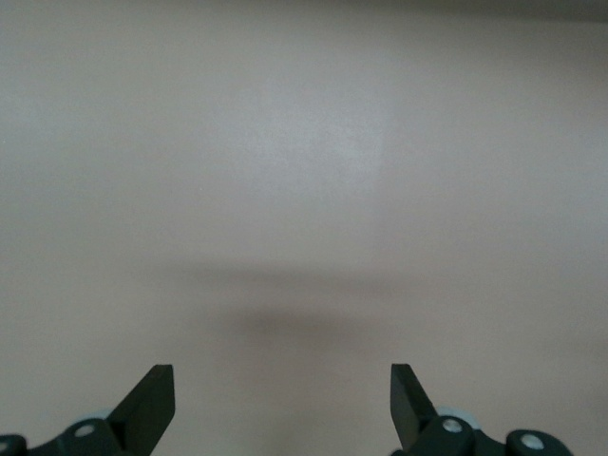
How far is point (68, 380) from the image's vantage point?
59.9 centimetres

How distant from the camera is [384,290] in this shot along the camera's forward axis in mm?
575

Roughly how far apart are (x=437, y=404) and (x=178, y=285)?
459 mm

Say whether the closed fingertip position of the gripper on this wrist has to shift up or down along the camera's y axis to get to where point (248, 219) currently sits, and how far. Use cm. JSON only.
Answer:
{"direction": "up", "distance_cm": 8.1}

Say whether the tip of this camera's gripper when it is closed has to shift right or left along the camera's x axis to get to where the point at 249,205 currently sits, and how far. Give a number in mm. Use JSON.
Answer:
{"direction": "left", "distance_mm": 77}

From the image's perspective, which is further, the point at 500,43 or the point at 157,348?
the point at 157,348

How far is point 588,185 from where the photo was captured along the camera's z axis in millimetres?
553

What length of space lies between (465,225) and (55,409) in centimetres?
72.9

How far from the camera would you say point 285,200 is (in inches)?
22.03

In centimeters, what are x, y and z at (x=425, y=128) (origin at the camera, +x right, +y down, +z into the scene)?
(17.5, -15.3, 54.4)

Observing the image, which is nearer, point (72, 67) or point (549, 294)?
point (72, 67)

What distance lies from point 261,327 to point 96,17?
0.520 meters

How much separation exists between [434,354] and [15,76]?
2.512 ft

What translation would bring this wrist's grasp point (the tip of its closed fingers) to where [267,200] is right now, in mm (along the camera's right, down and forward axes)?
(-50, -110, 395)

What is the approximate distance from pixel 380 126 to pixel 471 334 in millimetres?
357

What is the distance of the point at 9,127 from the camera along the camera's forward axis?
549 millimetres

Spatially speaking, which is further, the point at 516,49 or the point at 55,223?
the point at 55,223

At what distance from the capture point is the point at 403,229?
563 mm

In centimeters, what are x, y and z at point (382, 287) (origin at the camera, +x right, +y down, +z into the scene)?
(11.8, 8.6, 57.5)

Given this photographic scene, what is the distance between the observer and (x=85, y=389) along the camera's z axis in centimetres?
60.1

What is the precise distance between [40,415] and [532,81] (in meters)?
0.939

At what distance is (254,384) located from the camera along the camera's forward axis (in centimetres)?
59.7

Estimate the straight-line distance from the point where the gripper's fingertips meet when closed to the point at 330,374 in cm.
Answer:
46.4

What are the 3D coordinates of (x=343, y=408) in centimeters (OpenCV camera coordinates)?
(6.0, 28.8, 60.1)

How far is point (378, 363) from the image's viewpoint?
1.936ft
